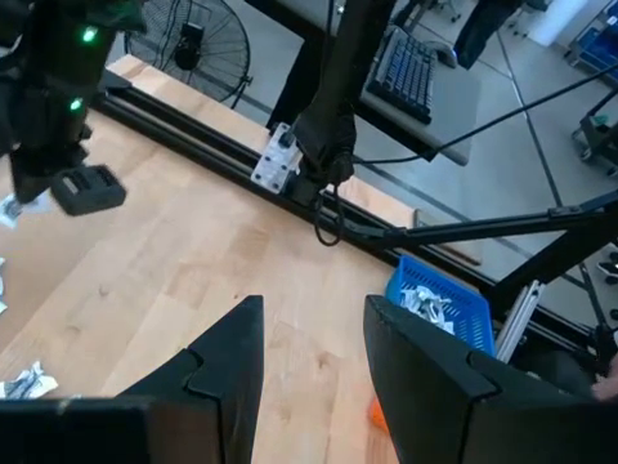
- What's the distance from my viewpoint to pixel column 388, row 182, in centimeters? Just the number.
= 251.0
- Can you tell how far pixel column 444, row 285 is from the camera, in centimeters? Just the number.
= 63.8
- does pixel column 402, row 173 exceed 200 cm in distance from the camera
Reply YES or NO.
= YES
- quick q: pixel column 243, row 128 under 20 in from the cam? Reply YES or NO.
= NO
